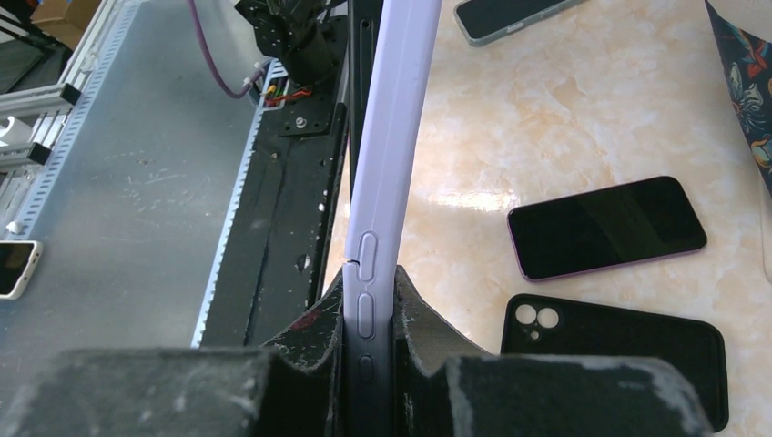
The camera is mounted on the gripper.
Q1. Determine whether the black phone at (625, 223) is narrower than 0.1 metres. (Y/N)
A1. Y.

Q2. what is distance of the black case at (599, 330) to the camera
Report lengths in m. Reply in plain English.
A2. From the lens, the black case at (599, 330) is about 0.310 metres away.

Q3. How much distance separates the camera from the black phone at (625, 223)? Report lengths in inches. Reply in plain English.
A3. The distance between the lens and the black phone at (625, 223) is 13.1 inches.

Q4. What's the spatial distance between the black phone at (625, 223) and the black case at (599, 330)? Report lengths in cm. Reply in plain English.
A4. Measured in 3D, the distance from the black phone at (625, 223) to the black case at (599, 330) is 9.4 centimetres.

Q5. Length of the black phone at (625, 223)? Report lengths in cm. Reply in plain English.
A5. Along its longest axis, the black phone at (625, 223) measures 14.6 centimetres.

